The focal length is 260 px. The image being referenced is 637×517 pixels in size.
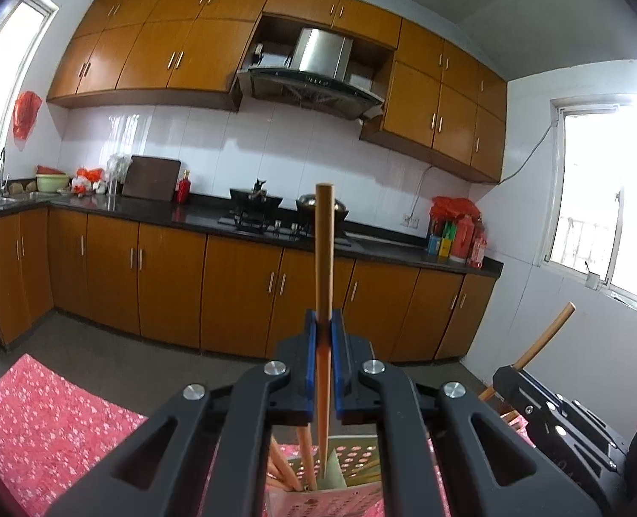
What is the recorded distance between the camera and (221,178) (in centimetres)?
162.4

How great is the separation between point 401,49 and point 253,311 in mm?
1872

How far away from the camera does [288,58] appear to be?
1456 mm

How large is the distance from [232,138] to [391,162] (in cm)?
116.7

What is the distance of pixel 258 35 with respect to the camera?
1197mm

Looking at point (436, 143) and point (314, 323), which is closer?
point (314, 323)

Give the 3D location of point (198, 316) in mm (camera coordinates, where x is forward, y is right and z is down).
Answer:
(1264, -635, 310)

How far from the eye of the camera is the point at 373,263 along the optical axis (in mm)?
1373

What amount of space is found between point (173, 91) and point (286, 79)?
680 mm

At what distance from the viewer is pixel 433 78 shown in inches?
52.78

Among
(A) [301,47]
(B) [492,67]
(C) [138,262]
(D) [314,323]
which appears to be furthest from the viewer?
(B) [492,67]

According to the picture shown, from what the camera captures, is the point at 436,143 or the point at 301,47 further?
the point at 436,143

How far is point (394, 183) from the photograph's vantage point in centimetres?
187.0

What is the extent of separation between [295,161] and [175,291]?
3.698 ft

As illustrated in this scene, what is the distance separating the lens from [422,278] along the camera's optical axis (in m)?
1.46

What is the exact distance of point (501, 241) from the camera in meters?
1.63

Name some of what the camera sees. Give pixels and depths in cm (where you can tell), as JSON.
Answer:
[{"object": "stove", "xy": [256, 222], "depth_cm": 139.6}, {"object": "wooden chopstick", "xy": [324, 247], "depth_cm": 9.8}, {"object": "range hood", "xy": [320, 73]}, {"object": "perforated pale utensil holder", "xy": [324, 507]}]

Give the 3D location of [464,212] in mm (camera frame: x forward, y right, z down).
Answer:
(1743, 1107, -344)
